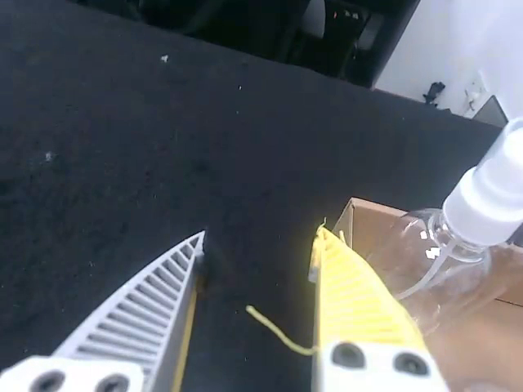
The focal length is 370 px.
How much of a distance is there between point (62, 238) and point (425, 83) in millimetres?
1285

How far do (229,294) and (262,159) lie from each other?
13.9 cm

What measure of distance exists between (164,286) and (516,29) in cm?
122.7

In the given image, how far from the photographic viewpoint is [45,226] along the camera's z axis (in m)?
0.240

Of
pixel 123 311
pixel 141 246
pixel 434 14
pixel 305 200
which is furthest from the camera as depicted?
pixel 434 14

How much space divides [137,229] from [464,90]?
1.165m

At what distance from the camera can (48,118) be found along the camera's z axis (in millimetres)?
314

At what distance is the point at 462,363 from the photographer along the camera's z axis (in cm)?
22.3

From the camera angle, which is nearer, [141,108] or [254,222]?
[254,222]

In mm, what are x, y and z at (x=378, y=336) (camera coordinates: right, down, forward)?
(29, 34, 86)

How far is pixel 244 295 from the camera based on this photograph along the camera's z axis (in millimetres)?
230

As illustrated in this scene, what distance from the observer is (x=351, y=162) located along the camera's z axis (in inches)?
13.83

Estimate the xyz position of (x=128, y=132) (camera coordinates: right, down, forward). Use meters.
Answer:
(-0.107, -0.050, 0.322)

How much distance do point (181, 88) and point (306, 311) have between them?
0.263 metres

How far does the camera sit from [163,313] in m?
0.094

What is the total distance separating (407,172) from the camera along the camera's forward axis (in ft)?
1.161

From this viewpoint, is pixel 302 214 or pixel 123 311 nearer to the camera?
pixel 123 311

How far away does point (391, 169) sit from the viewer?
0.354m

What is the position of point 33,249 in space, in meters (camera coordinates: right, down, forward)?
(-0.133, 0.035, 0.227)

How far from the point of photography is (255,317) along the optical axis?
0.222 metres

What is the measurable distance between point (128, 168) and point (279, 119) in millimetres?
163

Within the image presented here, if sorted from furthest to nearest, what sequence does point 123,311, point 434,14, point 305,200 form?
point 434,14, point 305,200, point 123,311

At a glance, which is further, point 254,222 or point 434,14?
point 434,14
